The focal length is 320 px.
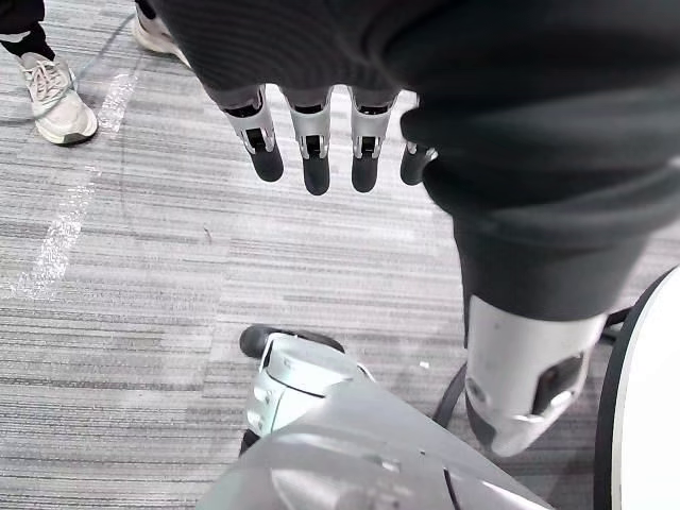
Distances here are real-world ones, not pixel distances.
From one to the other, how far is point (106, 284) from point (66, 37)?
0.696m

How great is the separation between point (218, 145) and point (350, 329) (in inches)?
20.80

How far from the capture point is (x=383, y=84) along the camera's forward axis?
0.081m

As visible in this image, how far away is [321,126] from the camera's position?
0.507ft

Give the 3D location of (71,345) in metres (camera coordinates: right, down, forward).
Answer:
(-0.474, 0.139, 0.547)

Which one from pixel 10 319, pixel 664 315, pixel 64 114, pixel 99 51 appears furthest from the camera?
pixel 99 51

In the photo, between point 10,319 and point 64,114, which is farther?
point 64,114

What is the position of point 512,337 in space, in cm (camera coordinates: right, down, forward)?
(3.9, 1.7, 7.6)

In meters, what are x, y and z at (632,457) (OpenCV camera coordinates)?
(0.231, 0.158, 0.259)

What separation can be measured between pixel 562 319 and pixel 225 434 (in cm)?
60.2

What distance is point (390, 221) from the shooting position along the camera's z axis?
76.8 cm

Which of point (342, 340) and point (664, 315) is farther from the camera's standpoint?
point (342, 340)

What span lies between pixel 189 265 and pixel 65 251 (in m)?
0.222

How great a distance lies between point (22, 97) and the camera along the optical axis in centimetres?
71.0

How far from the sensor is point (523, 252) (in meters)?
0.063

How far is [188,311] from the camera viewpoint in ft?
1.982

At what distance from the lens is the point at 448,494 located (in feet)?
0.483

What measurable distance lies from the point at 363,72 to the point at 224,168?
742mm

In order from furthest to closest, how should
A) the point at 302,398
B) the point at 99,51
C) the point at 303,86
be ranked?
the point at 99,51 → the point at 302,398 → the point at 303,86

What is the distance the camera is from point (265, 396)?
0.273m

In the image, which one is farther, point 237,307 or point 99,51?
point 99,51

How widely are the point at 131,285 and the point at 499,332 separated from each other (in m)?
0.688

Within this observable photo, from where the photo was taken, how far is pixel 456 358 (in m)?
0.667
